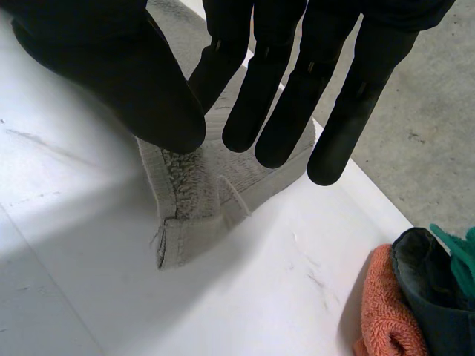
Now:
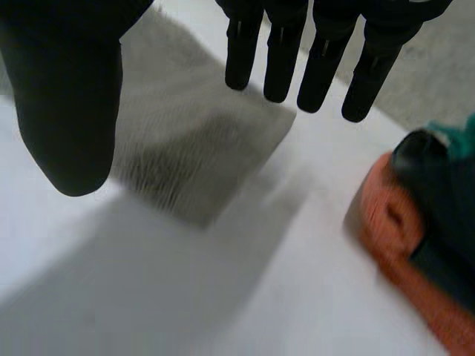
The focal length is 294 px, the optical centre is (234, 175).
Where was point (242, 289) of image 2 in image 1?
out of view
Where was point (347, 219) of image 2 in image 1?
[342, 323]
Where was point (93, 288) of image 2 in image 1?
out of view
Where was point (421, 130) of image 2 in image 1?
[422, 230]
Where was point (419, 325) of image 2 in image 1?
out of view
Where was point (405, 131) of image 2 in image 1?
[398, 211]
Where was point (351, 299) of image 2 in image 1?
out of view
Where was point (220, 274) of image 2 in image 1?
out of view
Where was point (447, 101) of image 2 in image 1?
[443, 190]
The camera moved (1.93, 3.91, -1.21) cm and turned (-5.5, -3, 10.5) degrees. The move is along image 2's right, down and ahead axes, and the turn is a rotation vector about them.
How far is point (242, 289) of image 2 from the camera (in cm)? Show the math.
Match in image 1: out of view, so can't triangulate
Depth ~ 15.2 cm
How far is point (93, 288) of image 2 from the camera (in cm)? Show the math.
Match in image 1: out of view, so can't triangulate
Depth ~ 12.0 cm
